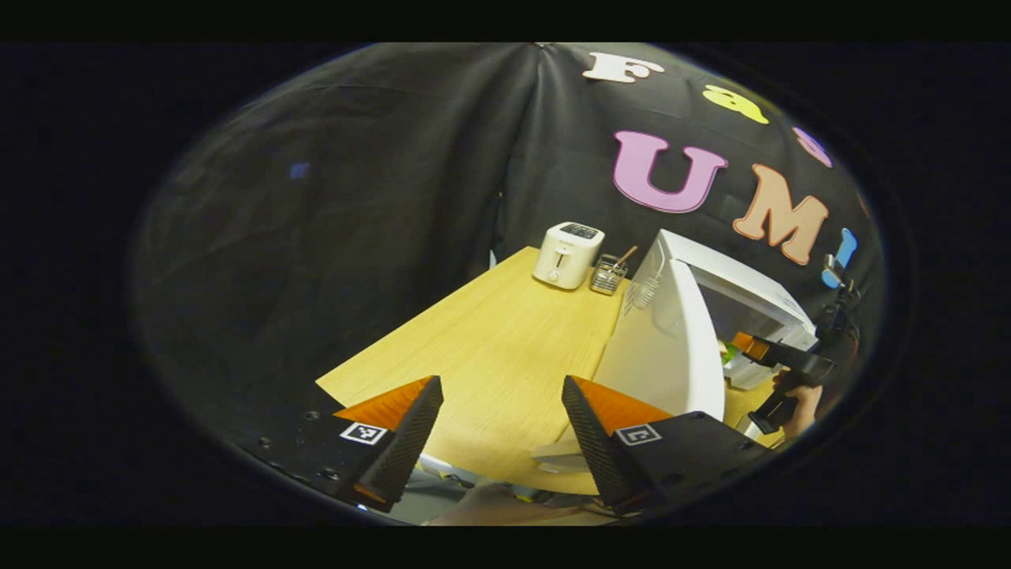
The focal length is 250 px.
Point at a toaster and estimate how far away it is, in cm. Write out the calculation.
Pixel: (567, 252)
Endpoints: (541, 243), (590, 265)
Apparent size = √((590 - 541)² + (265 - 243)²) = 54 px
Real size ≈ 12.9 cm
Distance = focal length × real size / apparent size = 250 × 12.9 / 54 = 59.7 cm
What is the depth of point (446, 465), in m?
0.226
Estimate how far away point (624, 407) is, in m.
0.097
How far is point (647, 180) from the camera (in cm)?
56.3
